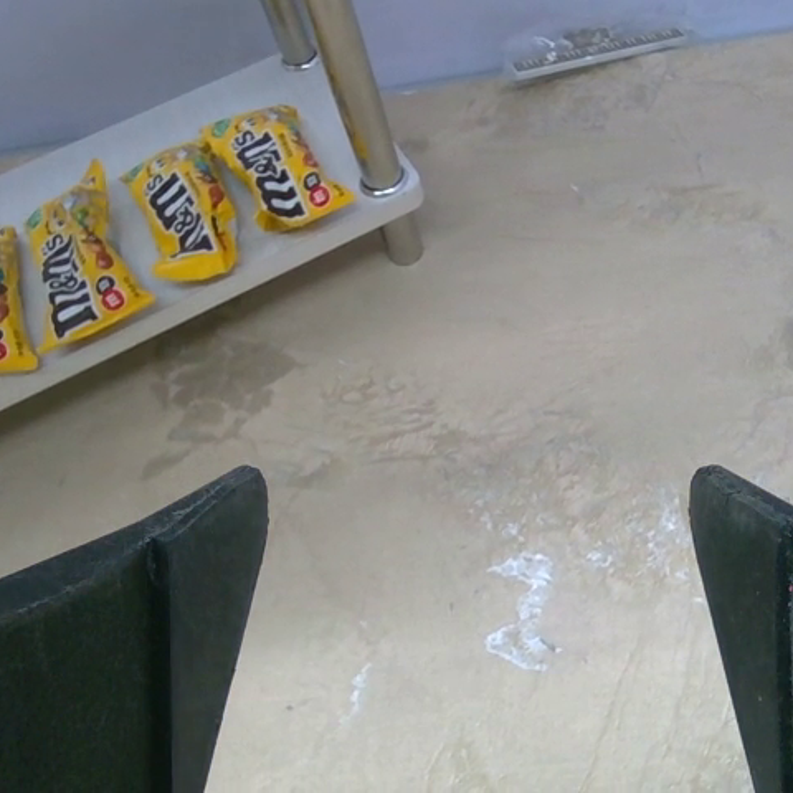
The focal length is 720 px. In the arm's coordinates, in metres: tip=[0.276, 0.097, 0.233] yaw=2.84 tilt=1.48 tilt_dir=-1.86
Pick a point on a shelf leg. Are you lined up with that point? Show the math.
Shelf leg: pixel (362, 99)
Spot straight below the gripper: (553, 701)
Offset right in the image ≈ -0.079 m
Offset up in the image ≈ 0.282 m
Image right, in the arm's axes = (cos(yaw), sin(yaw)) = (cos(2.84), sin(2.84)) = (-0.955, 0.297)
Image up, in the arm's axes = (-sin(yaw), cos(yaw)) = (-0.297, -0.955)
Move = offset right × image right + offset up × image up = -0.079 × (-0.955, 0.297) + 0.282 × (-0.297, -0.955) = (-0.008, -0.293) m
Goal = tip + move = (0.276, 0.097) + (-0.008, -0.293) = (0.268, -0.196) m
Distance to move = √((-0.008)² + (-0.293)²) = 0.293 m
Lined up (within 0.02 m)? 0.293 ≥ 0.02, so no
